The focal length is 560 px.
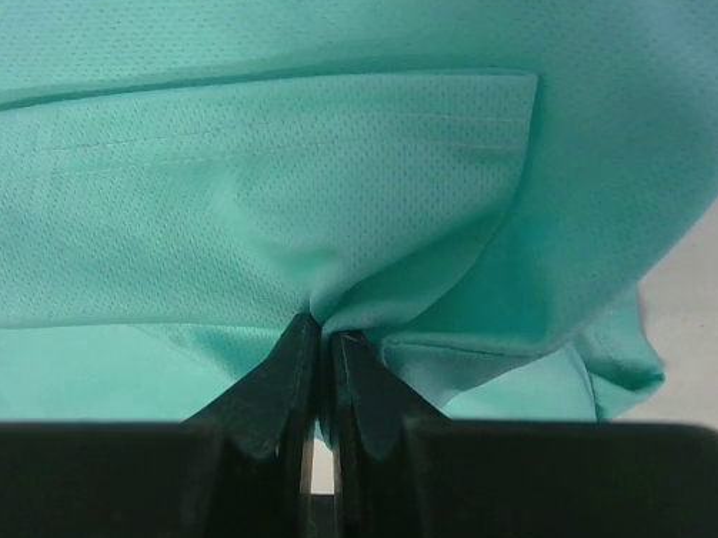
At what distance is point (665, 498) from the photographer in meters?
0.032

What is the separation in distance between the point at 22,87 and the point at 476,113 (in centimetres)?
11.5

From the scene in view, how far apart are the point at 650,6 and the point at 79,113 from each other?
13.5 centimetres

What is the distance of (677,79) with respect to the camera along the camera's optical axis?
4.65 inches

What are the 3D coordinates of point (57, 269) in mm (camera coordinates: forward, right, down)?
(160, -88, 0)

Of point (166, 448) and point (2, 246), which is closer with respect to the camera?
point (166, 448)

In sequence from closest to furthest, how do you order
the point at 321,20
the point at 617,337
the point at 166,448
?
the point at 166,448 < the point at 321,20 < the point at 617,337

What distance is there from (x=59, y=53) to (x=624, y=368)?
206 mm

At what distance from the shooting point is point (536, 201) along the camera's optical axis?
141 millimetres

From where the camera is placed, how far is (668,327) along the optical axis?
0.635 ft

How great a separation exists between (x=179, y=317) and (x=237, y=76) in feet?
0.239

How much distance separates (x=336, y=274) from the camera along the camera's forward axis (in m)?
0.146

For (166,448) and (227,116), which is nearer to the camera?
(166,448)

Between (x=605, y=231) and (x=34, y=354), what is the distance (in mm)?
192

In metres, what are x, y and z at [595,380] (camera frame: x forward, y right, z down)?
(0.210, 0.087, 0.041)

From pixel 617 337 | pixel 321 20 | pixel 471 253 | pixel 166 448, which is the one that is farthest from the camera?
pixel 617 337

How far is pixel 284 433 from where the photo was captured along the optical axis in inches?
2.81

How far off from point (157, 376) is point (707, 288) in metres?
0.185

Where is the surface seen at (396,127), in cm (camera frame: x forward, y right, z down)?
(13.6, 0.9, -3.4)

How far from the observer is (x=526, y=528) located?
0.099ft

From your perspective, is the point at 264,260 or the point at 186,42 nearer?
the point at 186,42

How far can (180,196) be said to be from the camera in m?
0.147

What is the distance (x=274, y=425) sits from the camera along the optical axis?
0.247ft
